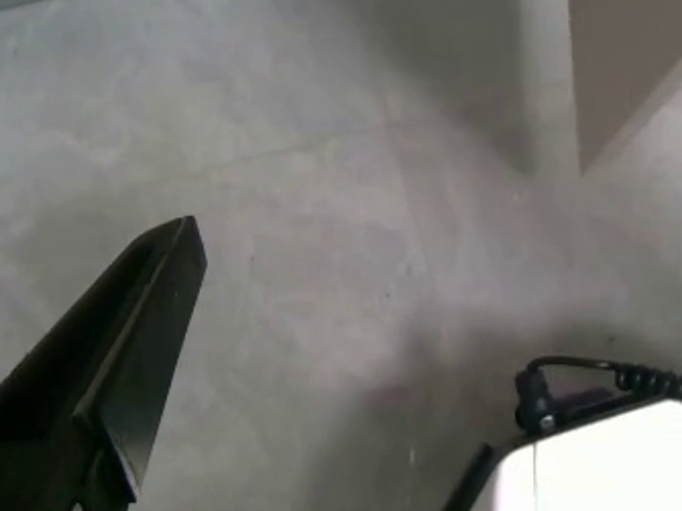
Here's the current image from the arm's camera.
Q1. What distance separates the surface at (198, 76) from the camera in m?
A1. 0.777 m

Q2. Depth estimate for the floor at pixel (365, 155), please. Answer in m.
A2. 0.764 m

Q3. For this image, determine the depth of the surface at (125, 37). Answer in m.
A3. 0.776 m

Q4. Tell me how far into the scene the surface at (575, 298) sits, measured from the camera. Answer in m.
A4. 0.719 m

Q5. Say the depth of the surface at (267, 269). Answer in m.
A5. 0.746 m

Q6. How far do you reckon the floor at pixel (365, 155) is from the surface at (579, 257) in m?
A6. 0.267 m

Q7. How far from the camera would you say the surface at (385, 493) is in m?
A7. 0.684 m

